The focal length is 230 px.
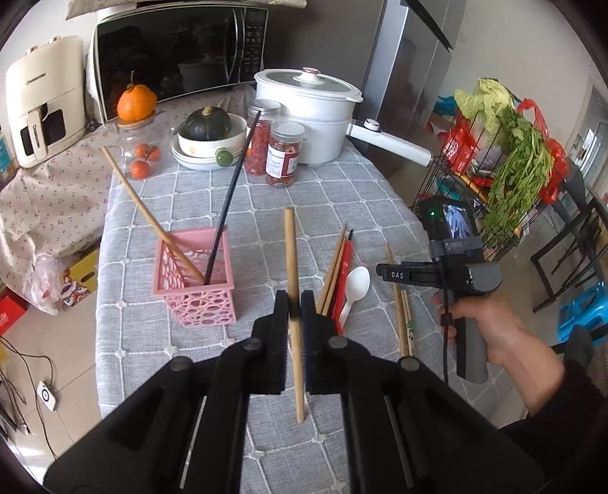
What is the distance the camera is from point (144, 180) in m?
0.401

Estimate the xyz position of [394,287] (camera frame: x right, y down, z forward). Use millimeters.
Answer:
(154, 74, 329)

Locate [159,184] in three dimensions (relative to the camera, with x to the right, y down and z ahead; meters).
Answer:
(-0.265, -0.108, 0.401)

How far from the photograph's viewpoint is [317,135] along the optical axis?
0.433 m

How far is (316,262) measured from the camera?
34.6 centimetres

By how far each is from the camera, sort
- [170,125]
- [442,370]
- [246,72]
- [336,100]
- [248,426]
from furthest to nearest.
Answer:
[246,72]
[170,125]
[336,100]
[442,370]
[248,426]

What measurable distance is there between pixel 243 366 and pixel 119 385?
10.09 inches

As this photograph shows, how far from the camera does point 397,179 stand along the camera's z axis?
1.133 m

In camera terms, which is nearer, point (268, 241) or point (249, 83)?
point (268, 241)

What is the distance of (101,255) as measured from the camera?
293 millimetres

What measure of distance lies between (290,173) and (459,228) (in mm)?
304

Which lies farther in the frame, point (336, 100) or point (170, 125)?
point (170, 125)

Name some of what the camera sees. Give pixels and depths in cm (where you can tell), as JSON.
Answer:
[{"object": "table", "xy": [190, 205], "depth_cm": 37.8}, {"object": "black chopstick", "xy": [228, 198]}, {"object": "pink basket", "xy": [198, 296], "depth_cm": 20.1}, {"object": "wooden chopstick", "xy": [292, 266], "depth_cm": 13.7}, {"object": "white spoon", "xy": [355, 285], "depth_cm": 32.0}]

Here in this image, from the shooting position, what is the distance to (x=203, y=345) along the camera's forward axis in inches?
9.51

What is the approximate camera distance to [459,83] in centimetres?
165.3

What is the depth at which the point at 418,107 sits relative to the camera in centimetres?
82.5

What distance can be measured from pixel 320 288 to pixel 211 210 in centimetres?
22.1

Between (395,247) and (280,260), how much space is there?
0.671 ft
